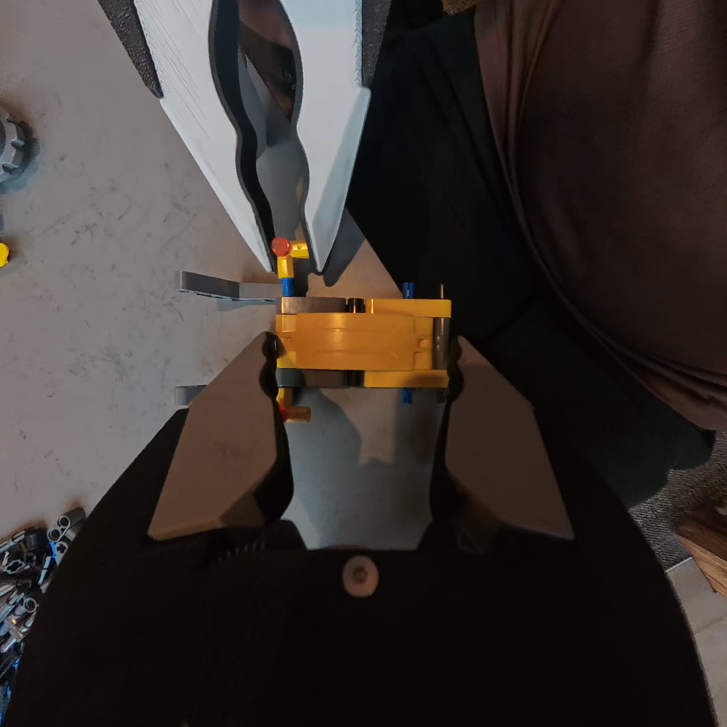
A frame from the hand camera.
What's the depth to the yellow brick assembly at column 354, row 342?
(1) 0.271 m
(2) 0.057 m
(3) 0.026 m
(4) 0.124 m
(4)
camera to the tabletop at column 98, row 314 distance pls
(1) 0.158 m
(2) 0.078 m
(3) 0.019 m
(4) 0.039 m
(1)
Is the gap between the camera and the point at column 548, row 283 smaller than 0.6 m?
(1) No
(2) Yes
(2)
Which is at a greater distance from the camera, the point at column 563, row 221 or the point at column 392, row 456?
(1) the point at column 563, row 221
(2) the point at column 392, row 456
(1)
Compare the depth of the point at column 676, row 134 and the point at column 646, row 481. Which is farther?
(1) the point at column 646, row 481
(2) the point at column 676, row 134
(1)
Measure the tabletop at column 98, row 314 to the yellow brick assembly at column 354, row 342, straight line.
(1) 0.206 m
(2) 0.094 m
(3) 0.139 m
(3)
